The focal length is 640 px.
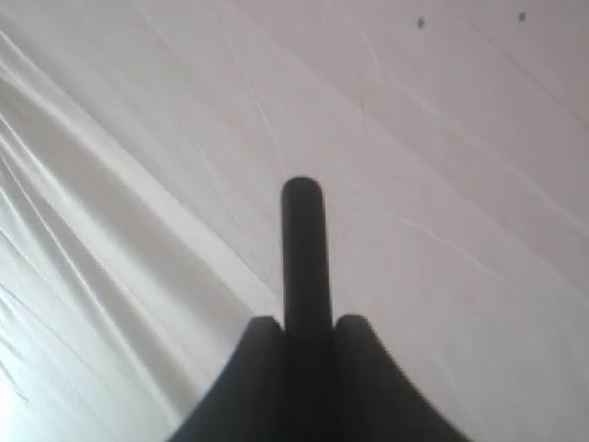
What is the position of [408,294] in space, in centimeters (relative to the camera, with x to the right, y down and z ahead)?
(10.9, 7.0, 61.3)

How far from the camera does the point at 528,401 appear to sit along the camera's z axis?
0.577m

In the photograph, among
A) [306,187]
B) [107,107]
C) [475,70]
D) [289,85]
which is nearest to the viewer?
[306,187]

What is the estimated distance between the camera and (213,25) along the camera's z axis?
2.030 ft

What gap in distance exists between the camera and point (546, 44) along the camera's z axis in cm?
42.6

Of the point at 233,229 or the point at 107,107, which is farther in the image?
the point at 107,107

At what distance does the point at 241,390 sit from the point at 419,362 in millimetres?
581

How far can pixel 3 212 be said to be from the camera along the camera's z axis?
3.904ft

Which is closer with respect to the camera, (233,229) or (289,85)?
(289,85)

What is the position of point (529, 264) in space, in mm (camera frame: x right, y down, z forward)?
(187, 34, 513)

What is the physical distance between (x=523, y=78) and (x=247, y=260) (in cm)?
40.6

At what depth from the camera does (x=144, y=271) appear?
0.937 m

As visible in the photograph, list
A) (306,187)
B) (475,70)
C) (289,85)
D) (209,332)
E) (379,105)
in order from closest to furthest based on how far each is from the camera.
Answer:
(306,187)
(475,70)
(379,105)
(289,85)
(209,332)

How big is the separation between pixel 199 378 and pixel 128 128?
401mm

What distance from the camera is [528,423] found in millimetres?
589

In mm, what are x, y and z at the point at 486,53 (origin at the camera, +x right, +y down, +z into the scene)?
(138, -120, 455)

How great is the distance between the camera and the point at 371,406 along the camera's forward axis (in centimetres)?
8.6

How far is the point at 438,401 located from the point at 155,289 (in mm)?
458

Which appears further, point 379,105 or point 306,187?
point 379,105

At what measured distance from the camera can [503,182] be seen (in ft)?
1.620

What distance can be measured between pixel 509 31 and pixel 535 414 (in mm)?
339

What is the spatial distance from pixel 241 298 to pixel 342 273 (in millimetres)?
190

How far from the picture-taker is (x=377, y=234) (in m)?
0.604
